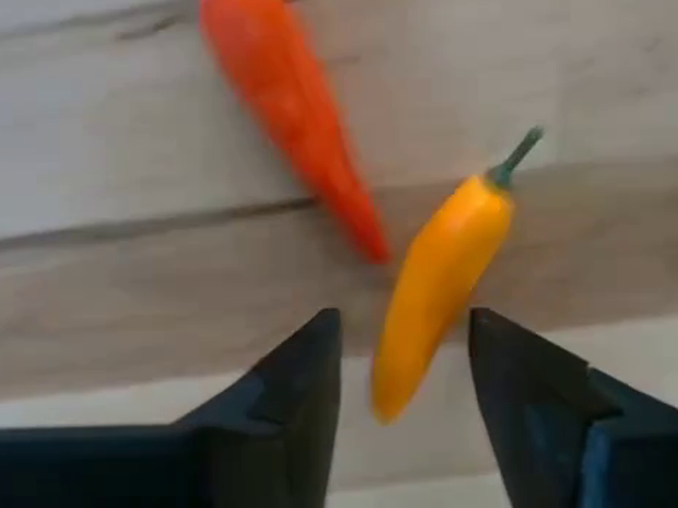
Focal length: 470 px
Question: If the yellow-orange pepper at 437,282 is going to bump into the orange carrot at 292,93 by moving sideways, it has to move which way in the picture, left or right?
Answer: Left

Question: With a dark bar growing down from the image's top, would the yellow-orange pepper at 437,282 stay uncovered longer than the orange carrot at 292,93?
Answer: Yes

